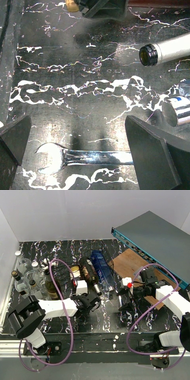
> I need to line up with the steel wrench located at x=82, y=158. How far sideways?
5 mm right
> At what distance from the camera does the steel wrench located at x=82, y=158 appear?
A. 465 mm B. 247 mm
B
